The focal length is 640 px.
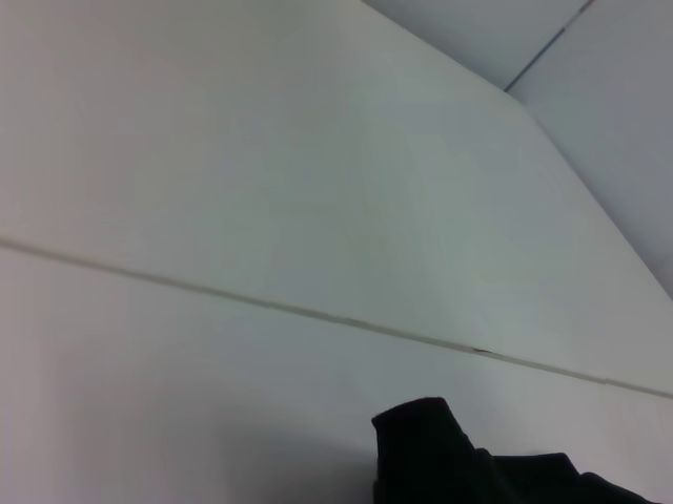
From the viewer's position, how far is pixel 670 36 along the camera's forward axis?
0.856 meters

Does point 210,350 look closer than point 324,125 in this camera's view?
Yes

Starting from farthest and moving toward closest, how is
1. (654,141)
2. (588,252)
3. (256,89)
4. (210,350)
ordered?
(654,141), (588,252), (256,89), (210,350)

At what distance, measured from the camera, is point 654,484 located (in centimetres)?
43.9

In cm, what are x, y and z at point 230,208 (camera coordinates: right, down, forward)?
(-5.3, -2.6, 34.7)

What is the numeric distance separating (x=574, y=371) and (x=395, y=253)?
171mm

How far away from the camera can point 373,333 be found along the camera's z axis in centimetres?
35.2

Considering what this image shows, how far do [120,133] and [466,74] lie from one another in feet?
2.274

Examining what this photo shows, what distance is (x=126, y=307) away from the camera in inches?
10.17

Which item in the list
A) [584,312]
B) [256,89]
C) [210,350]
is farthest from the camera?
[584,312]

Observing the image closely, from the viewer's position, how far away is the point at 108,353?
23.9 cm

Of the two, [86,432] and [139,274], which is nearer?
[86,432]

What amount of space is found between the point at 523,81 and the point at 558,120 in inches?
4.04

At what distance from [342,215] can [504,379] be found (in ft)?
0.481

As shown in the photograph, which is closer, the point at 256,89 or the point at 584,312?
the point at 256,89

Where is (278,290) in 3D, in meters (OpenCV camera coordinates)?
(-0.026, 0.018, 0.325)

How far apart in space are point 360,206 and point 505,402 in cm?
15.9

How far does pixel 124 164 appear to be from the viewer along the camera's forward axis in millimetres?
317

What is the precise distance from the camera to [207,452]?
237 mm

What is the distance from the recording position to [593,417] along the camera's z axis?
1.470 ft

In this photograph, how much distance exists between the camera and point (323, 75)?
0.570m

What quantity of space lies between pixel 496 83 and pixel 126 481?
0.954 meters

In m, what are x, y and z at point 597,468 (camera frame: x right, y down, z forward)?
(0.168, 0.134, 0.405)
